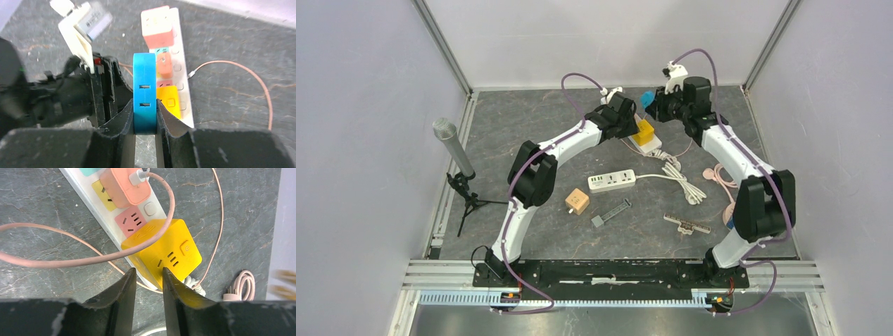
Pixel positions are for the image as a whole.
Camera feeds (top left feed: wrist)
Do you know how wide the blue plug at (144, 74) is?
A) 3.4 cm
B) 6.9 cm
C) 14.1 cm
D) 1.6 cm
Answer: D)
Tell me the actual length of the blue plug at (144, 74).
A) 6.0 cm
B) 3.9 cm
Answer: A)
